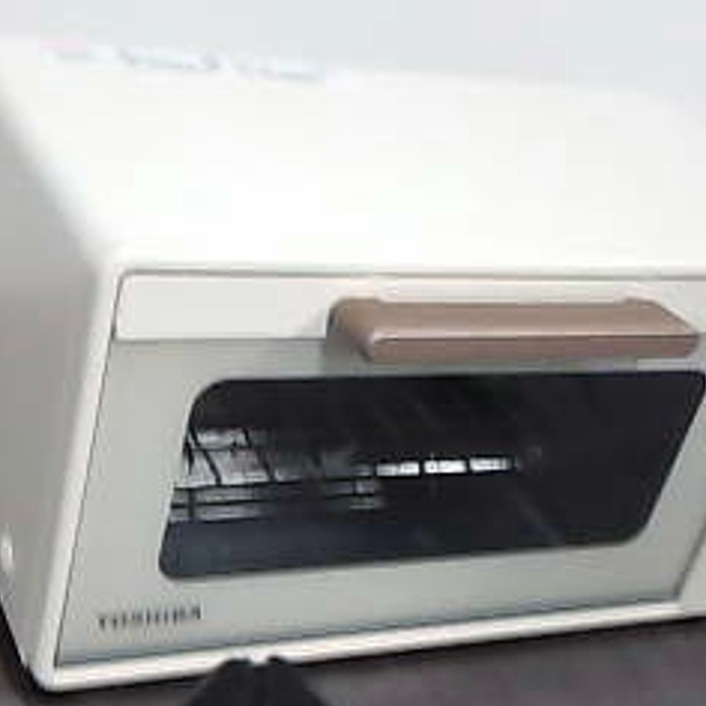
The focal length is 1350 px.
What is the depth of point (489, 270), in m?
0.46
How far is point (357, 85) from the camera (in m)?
0.61
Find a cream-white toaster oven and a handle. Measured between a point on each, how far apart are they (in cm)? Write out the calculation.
Cream-white toaster oven: at (327, 360), depth ≈ 45.9 cm
Handle: at (387, 330), depth ≈ 42.6 cm
Difference across the image ≈ 1.9 cm
Depth difference = 45.9 - 42.6 = 3.3 cm
Total distance = √(difference across the image² + depth difference²) = √(1.9² + 3.3²) = 3.8 cm
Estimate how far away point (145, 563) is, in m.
0.48
